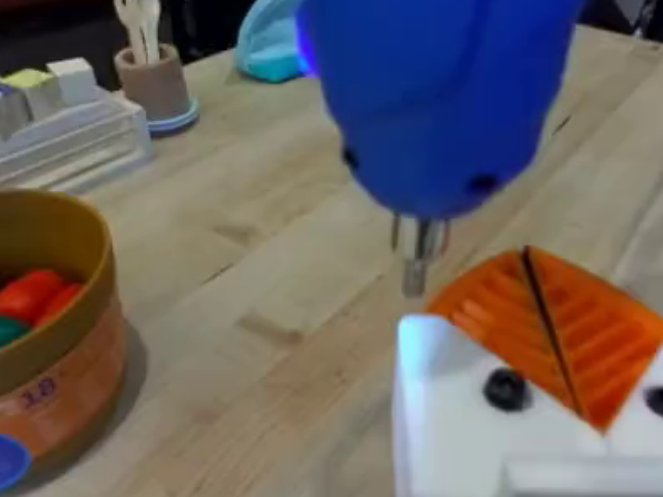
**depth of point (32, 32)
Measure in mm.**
It's 1747 mm away.

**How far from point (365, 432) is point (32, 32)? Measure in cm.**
My estimate is 178.6 cm.

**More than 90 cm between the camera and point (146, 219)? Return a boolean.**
false

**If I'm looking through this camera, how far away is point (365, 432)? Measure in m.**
Roughly 0.337 m.

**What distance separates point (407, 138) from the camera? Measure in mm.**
Its depth is about 92 mm.

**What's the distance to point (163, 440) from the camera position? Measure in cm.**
33.5 cm or so.

